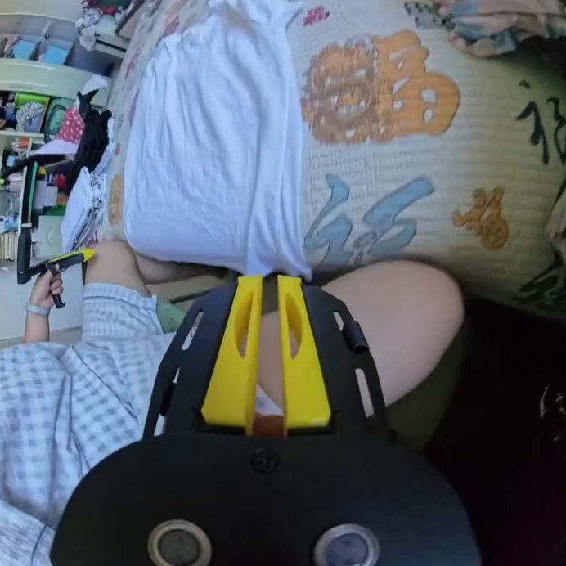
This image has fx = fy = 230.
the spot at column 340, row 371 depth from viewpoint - 2.8 in
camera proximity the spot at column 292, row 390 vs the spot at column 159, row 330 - the spot at column 292, row 390
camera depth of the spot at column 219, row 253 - 14.0 in
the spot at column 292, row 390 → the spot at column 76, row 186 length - 37.4 in
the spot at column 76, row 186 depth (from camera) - 21.9 in
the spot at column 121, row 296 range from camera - 17.3 in
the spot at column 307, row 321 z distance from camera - 3.6 in
